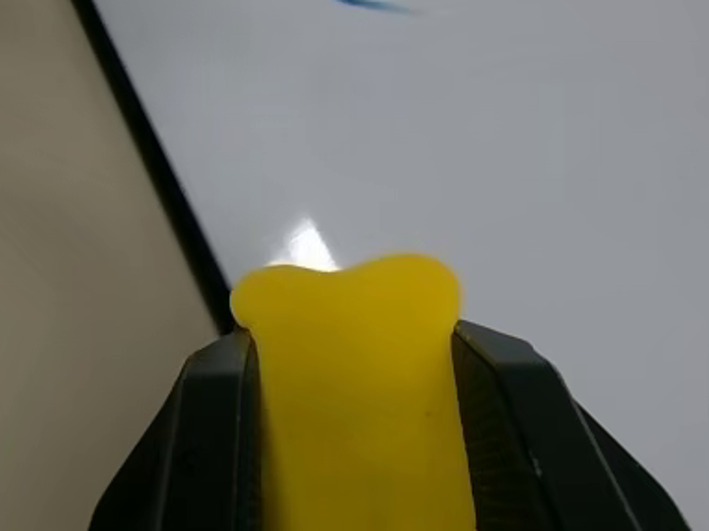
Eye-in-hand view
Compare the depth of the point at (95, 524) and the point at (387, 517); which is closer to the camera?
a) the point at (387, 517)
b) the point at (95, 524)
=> b) the point at (95, 524)
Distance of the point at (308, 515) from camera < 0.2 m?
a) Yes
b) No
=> a) Yes
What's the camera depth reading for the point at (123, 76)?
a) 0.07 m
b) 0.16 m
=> b) 0.16 m
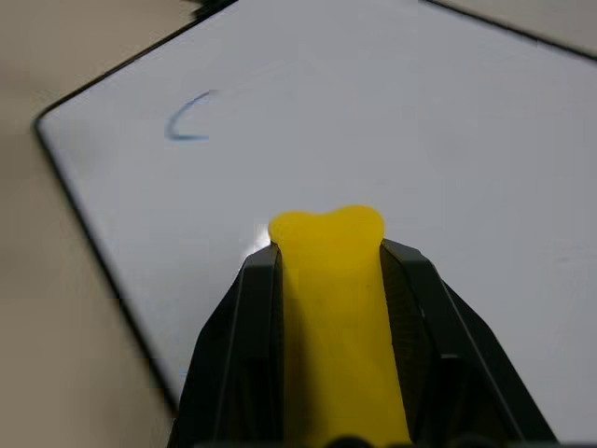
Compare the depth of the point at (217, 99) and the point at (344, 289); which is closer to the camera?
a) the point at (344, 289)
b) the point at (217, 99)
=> a) the point at (344, 289)
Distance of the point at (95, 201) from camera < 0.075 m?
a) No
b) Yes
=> a) No
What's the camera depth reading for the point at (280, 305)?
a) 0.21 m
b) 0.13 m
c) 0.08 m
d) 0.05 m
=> c) 0.08 m
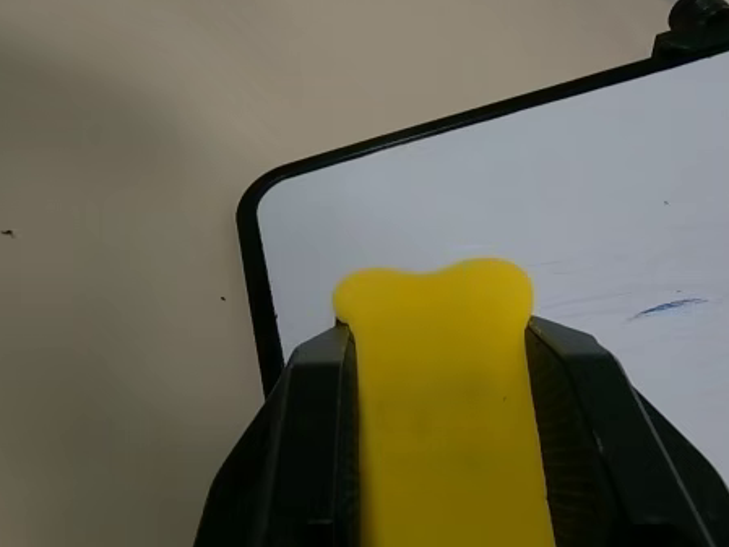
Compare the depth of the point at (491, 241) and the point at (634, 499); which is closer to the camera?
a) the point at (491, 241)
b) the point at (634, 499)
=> b) the point at (634, 499)
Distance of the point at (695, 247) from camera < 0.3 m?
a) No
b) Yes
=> b) Yes
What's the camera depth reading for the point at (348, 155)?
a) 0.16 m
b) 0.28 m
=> a) 0.16 m
